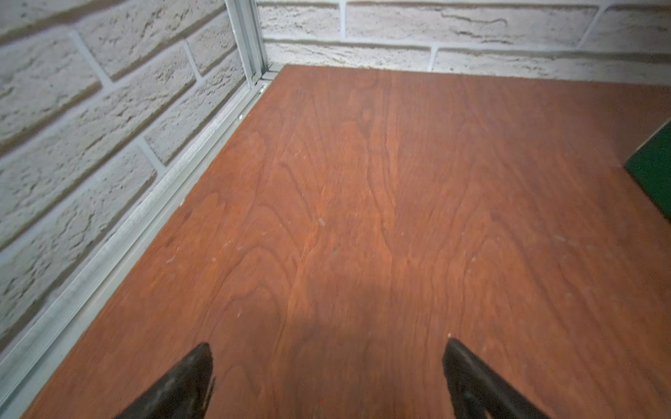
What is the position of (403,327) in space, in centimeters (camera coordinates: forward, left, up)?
(14.5, -4.4, -6.6)

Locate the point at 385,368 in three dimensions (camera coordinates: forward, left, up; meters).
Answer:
(0.132, -0.031, -0.082)

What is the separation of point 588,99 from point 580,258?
0.774ft

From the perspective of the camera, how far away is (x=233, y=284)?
169 mm

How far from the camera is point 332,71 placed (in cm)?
35.9

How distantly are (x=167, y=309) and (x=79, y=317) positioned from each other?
85 mm

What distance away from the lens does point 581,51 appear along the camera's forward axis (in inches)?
12.34

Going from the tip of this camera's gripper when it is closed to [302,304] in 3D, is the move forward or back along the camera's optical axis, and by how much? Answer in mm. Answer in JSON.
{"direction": "forward", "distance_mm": 61}

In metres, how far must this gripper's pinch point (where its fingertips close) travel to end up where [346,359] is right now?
0.051

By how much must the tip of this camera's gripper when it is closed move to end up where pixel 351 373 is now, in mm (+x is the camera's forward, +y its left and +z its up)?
(36, -11, -34)

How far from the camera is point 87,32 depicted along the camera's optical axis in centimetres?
19.4

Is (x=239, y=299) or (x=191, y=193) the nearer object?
(x=239, y=299)

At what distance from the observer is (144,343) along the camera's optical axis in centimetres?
14.9

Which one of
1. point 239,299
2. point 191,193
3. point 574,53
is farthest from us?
point 574,53

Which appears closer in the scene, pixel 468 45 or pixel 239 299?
pixel 239 299

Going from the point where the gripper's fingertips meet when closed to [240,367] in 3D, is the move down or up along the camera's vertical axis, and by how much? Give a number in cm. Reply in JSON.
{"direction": "down", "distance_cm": 3.4}

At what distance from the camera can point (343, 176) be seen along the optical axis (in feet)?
0.747

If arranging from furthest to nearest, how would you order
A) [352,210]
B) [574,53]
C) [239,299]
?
[574,53] > [352,210] > [239,299]

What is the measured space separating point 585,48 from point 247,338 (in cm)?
50.7

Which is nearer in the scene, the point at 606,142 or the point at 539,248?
the point at 539,248

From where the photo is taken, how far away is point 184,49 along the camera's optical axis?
28.7 centimetres

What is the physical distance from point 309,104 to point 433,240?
0.228 m

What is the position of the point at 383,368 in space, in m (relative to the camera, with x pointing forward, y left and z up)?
(0.132, -0.029, -0.082)

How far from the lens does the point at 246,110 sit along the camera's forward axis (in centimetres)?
34.3

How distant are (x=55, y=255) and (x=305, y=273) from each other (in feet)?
0.707

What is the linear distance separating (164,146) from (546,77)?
0.520 metres

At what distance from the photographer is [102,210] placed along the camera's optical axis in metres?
0.225
